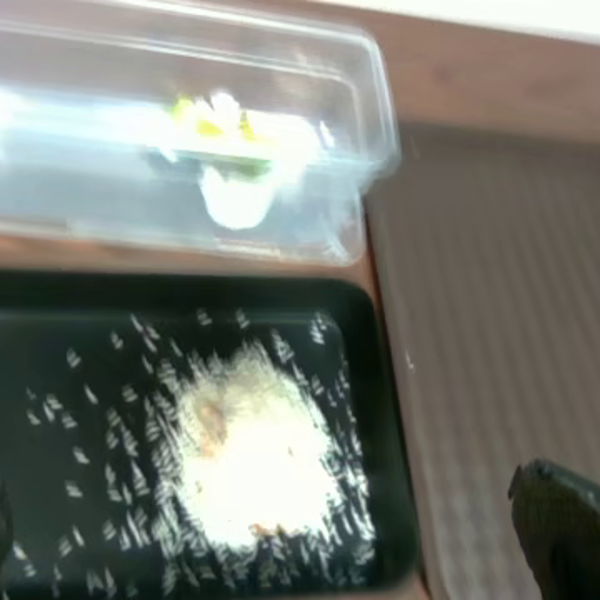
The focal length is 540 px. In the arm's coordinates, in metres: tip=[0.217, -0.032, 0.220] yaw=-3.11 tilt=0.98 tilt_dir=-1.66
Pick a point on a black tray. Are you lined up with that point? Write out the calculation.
Black tray: at (10, 322)
Going straight down, the gripper lands at: (180, 565)
Offset right in the picture ≈ -0.117 m
Offset up in the picture ≈ 0.137 m
Picture right, in the arm's axes = (cos(yaw), sin(yaw)) = (cos(-3.11), sin(-3.11)) = (-1.000, -0.032)
Picture up, in the arm's axes = (-sin(yaw), cos(yaw)) = (0.032, -1.000)
Move = offset right × picture right + offset up × picture up = -0.117 × (-1.000, -0.032) + 0.137 × (0.032, -1.000) = (0.121, -0.133) m
Target = tip + move = (0.217, -0.032) + (0.121, -0.133) = (0.338, -0.165) m
Length of the move = √(0.121² + (-0.133)²) = 0.180 m
Lined up (within 0.02 m)? 0.180 ≥ 0.02, so no
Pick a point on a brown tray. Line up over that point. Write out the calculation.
Brown tray: at (562, 365)
Going straight down, the gripper lands at: (180, 565)
Offset right in the picture ≈ 0.266 m
Offset up in the picture ≈ 0.135 m
Picture right, in the arm's axes = (cos(yaw), sin(yaw)) = (cos(-3.11), sin(-3.11)) = (-1.000, -0.032)
Picture up, in the arm's axes = (-sin(yaw), cos(yaw)) = (0.032, -1.000)
Move = offset right × picture right + offset up × picture up = 0.266 × (-1.000, -0.032) + 0.135 × (0.032, -1.000) = (-0.262, -0.144) m
Target = tip + move = (0.217, -0.032) + (-0.262, -0.144) = (-0.045, -0.176) m
Length of the move = √((-0.262)² + (-0.144)²) = 0.299 m
Lined up already (within 0.02 m)? 0.299 ≥ 0.02, so no
